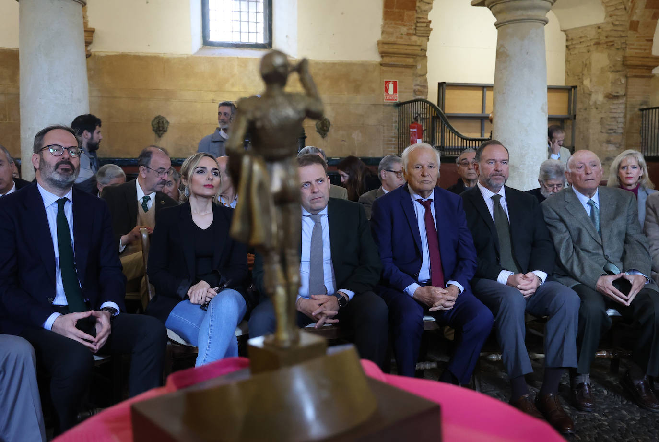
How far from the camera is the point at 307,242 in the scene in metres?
3.54

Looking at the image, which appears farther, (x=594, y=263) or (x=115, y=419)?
(x=594, y=263)

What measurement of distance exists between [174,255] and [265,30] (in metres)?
9.18

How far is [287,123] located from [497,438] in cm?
84

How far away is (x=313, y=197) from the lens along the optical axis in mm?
3436

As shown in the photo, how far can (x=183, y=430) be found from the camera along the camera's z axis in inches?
46.3

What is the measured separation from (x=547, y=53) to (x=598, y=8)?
157 cm

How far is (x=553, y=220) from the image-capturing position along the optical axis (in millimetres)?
4098

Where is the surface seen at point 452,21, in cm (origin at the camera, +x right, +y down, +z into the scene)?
(300, -486, 1477)

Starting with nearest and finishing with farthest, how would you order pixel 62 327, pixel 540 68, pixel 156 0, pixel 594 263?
1. pixel 62 327
2. pixel 594 263
3. pixel 540 68
4. pixel 156 0

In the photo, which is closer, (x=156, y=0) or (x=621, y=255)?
(x=621, y=255)

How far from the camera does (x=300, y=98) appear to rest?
1.29 meters

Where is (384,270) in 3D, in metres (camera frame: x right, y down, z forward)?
(0.34, 0.31, 3.75)

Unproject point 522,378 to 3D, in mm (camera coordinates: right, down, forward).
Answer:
(1081, 881, 3387)

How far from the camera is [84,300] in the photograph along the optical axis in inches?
122

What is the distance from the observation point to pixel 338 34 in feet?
38.2

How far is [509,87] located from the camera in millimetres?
7156

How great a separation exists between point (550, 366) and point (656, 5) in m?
12.7

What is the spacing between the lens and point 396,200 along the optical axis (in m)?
3.85

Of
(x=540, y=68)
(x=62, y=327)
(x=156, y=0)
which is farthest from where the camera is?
(x=156, y=0)

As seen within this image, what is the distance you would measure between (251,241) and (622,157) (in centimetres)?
423

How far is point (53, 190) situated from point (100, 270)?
1.61ft
